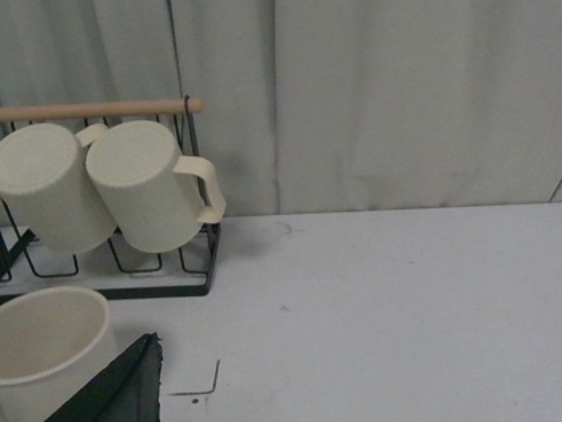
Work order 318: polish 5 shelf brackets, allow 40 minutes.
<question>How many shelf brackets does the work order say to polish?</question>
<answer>5 shelf brackets</answer>
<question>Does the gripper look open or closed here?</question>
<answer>Can't tell from this view</answer>
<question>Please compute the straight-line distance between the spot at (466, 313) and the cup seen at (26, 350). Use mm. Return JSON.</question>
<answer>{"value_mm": 371}</answer>
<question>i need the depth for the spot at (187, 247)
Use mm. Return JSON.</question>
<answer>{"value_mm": 591}</answer>
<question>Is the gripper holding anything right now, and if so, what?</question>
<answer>It's unclear from this view</answer>
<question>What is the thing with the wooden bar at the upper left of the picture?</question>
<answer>It is a black wire rack with a wooden bar across its top.</answer>
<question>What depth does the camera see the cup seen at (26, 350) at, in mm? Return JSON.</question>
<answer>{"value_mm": 407}</answer>
